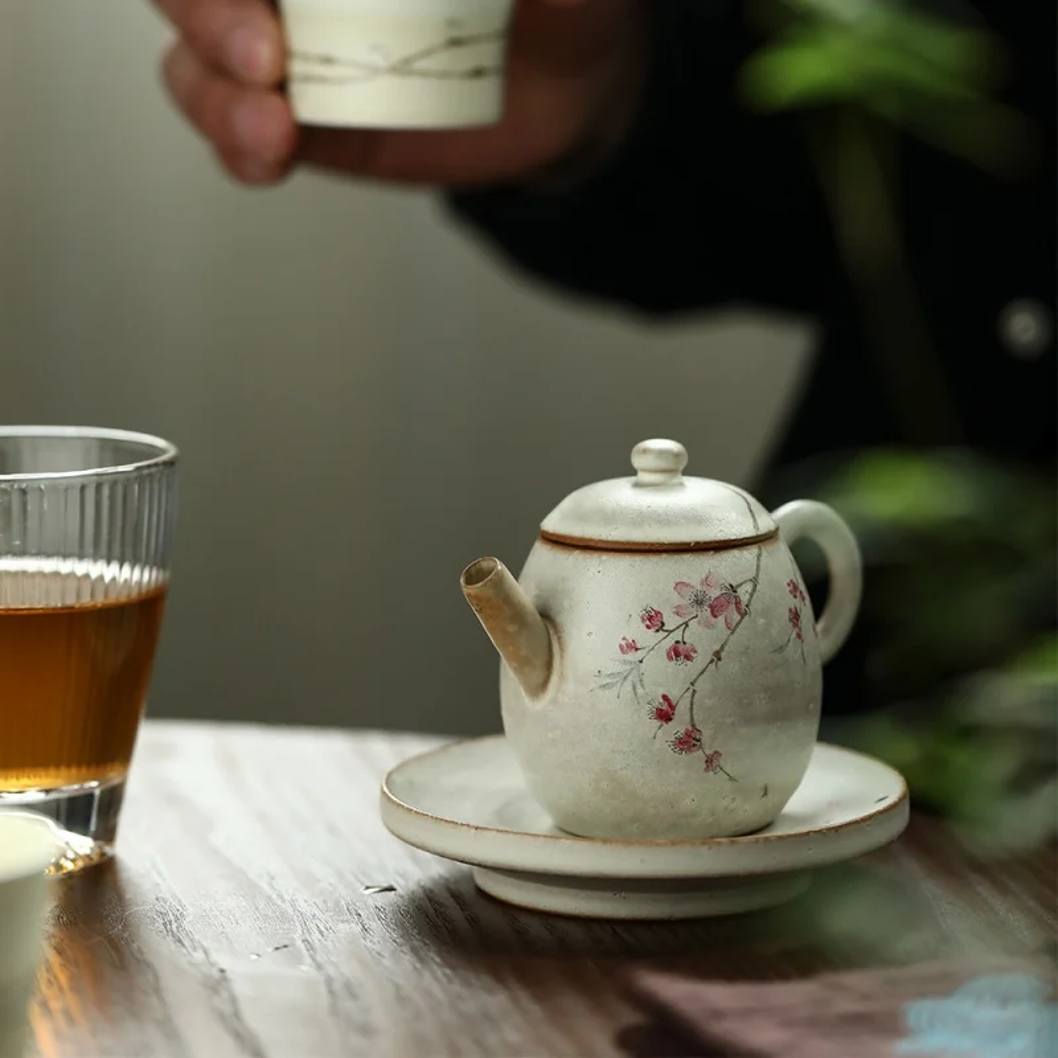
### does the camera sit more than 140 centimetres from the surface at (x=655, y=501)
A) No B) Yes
A) No

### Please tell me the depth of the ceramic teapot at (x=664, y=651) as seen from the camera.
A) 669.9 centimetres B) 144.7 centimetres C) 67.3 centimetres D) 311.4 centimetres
C) 67.3 centimetres

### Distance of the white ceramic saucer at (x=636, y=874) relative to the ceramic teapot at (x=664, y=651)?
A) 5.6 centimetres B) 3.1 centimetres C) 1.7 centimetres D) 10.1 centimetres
A) 5.6 centimetres

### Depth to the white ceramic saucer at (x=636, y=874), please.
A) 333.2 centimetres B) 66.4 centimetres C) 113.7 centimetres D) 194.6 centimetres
B) 66.4 centimetres

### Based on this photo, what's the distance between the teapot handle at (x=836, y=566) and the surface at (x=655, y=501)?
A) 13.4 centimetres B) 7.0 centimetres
B) 7.0 centimetres

